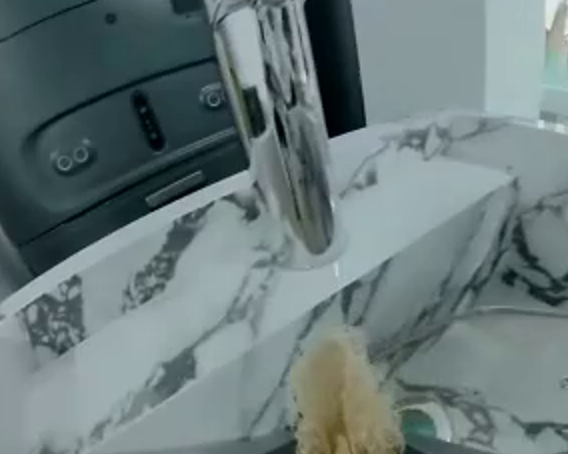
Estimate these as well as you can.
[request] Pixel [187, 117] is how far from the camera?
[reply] 46.5 cm
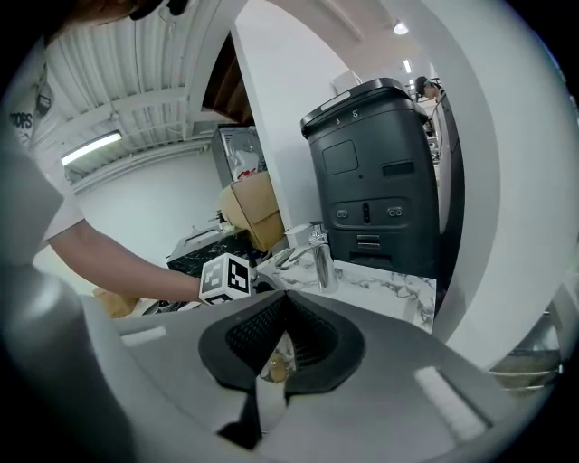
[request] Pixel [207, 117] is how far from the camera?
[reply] 176.4 cm
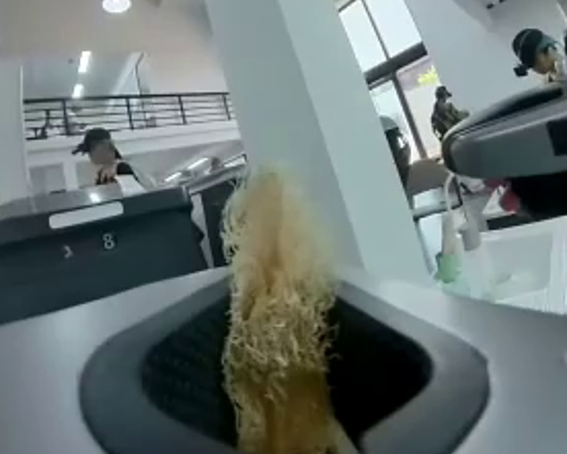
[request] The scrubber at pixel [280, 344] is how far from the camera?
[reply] 9.9 cm
